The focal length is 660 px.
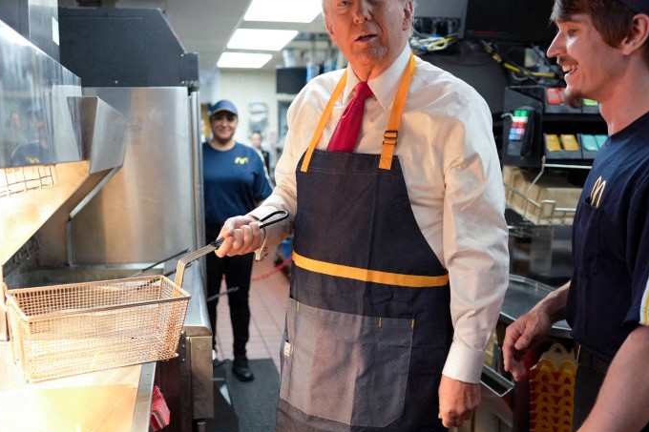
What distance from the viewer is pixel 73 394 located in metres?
1.54

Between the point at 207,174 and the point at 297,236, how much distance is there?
2.91m

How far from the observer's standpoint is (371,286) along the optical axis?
159cm

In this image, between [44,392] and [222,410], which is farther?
[222,410]

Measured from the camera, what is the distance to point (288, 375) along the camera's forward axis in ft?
5.74

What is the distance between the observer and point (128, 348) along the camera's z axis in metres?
1.50

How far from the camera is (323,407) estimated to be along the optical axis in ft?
5.39

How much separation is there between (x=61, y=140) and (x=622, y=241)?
43.2 inches

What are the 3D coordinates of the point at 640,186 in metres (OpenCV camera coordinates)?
(0.61, -0.06, 1.26)

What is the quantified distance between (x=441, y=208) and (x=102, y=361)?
0.87m

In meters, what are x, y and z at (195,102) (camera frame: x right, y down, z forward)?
(-0.67, -0.58, 3.40)

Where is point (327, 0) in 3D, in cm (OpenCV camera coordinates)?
(1, -55, 169)

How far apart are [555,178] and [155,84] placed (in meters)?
1.90

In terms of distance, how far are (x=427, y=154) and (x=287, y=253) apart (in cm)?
764

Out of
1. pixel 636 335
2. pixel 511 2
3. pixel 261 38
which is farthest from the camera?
pixel 261 38

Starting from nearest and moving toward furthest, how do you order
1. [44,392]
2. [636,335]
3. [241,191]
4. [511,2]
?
[636,335] → [44,392] → [511,2] → [241,191]

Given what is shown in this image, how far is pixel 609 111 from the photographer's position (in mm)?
1455

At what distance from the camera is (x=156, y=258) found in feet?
10.0

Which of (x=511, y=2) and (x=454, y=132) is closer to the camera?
(x=454, y=132)

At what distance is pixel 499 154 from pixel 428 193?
153 centimetres

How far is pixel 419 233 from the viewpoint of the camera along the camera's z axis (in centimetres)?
160

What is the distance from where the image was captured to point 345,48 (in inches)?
66.5

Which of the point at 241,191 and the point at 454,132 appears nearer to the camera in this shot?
the point at 454,132
